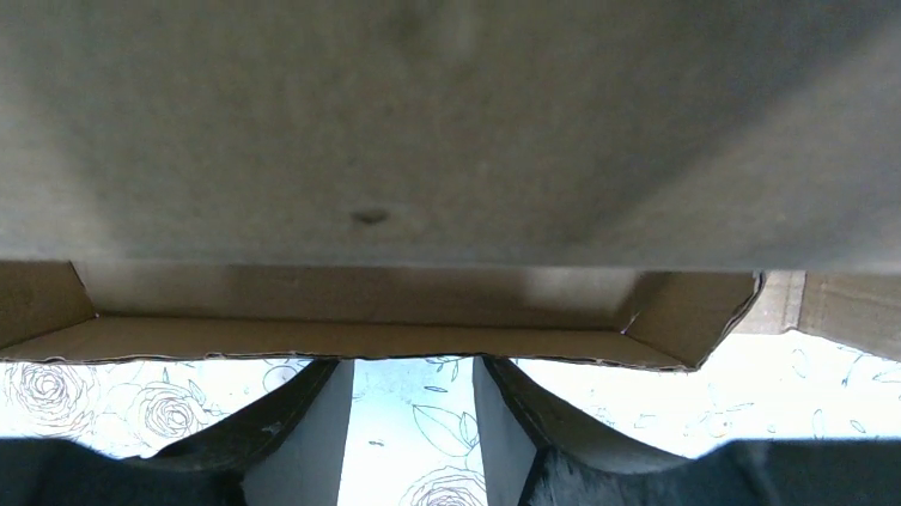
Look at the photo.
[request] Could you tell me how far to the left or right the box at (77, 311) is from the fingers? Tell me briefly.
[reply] 10.6 cm left to line up with the box at (77, 311).
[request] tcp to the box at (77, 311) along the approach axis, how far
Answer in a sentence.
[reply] I'd say 1.7 cm.
